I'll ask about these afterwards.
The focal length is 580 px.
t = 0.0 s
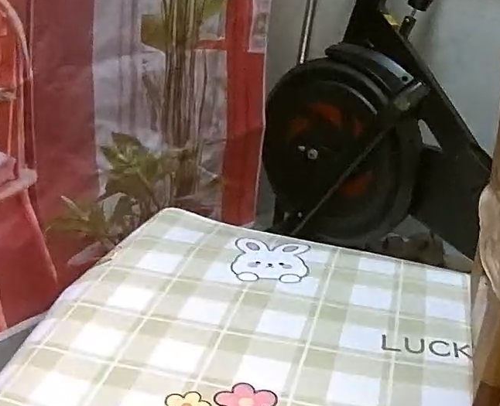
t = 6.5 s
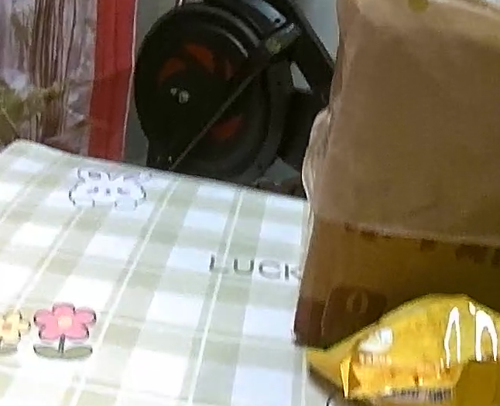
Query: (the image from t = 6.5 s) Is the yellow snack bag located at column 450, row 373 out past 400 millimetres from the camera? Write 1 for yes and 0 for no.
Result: 0
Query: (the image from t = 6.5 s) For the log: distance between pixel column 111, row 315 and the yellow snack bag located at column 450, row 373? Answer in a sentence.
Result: Going straight from pixel column 111, row 315 to the yellow snack bag located at column 450, row 373 covers 224 millimetres.
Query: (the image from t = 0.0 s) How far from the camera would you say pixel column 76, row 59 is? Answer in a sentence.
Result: Pixel column 76, row 59 sits 874 millimetres from the camera.
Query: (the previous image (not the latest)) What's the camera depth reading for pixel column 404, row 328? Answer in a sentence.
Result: From where the picture was taken, pixel column 404, row 328 is about 448 millimetres away.
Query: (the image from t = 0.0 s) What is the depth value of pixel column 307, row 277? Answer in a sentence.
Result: Looking through the camera, pixel column 307, row 277 is about 514 millimetres away.
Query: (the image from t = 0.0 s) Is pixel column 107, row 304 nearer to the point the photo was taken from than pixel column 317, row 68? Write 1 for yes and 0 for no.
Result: 1
